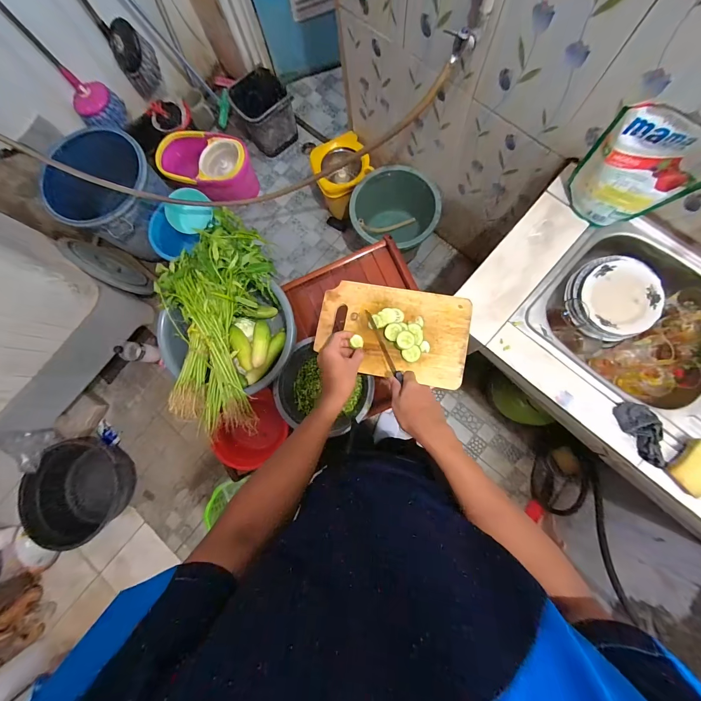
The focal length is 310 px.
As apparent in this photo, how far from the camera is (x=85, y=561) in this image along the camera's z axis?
1341 millimetres

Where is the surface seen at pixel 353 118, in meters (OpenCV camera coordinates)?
(0.012, -0.935, 1.228)

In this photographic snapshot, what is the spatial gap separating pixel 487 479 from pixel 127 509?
1591 millimetres

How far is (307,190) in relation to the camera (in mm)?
1568

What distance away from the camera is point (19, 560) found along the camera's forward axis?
51.85 inches

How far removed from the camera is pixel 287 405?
73.0 centimetres

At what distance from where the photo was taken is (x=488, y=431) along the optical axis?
1294 millimetres

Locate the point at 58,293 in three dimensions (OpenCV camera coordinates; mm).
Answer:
(-981, -192, 1025)

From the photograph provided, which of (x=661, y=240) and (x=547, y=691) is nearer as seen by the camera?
(x=547, y=691)

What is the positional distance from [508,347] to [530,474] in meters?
0.82

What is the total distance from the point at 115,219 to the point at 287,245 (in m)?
0.69

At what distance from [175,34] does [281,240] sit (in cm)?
99.3

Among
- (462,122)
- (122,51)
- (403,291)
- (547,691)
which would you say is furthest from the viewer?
(122,51)

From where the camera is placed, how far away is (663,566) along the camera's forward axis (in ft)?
2.44

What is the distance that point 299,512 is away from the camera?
376 millimetres

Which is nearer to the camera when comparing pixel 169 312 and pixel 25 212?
pixel 169 312

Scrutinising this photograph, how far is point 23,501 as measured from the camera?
128.7 centimetres

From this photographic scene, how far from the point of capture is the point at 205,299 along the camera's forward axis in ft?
2.15

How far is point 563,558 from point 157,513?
1595 mm

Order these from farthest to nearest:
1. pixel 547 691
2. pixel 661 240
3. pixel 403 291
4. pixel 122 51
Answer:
1. pixel 122 51
2. pixel 661 240
3. pixel 403 291
4. pixel 547 691

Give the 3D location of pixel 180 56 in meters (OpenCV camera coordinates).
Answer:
(-0.788, -1.365, 1.417)

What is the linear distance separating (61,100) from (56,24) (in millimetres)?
344

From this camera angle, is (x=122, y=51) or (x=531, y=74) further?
(x=122, y=51)
